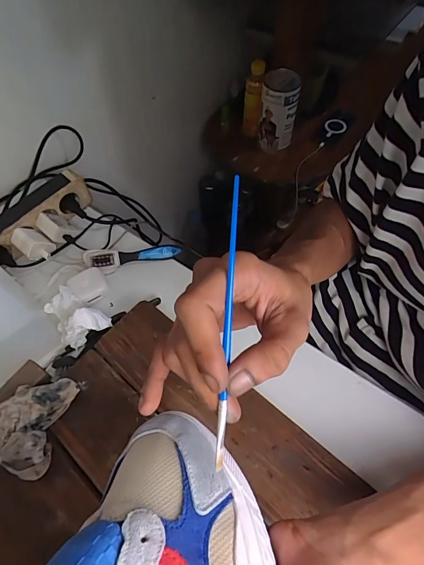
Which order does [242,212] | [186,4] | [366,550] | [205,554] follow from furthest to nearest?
1. [242,212]
2. [186,4]
3. [366,550]
4. [205,554]

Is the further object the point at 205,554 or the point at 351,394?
the point at 351,394

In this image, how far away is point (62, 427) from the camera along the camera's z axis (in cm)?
37.9

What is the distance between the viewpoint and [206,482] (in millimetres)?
204

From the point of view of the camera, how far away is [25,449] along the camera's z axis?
13.55 inches

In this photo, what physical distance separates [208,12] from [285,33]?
18.4 cm

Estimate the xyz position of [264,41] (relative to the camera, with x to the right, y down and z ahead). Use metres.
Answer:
(0.142, -0.649, 0.930)

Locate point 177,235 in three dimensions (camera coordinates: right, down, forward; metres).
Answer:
(-0.120, -0.163, 1.210)

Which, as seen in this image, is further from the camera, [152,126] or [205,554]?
[152,126]

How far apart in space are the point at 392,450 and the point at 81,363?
0.373 meters

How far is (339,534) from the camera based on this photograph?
0.660 ft

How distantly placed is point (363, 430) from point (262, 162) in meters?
0.710

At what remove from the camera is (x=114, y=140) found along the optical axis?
2.822 ft

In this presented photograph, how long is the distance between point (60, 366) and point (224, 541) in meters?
0.336

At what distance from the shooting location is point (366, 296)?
46.9 centimetres

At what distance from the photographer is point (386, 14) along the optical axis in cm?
89.1

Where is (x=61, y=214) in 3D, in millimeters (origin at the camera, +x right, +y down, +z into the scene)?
(-247, -112, 567)

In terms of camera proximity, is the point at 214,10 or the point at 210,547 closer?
the point at 210,547

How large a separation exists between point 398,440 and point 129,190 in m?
0.887

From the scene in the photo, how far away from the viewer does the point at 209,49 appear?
0.891m

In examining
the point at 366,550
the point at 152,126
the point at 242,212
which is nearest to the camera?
the point at 366,550

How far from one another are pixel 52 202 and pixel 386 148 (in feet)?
1.541

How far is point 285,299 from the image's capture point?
0.725 ft
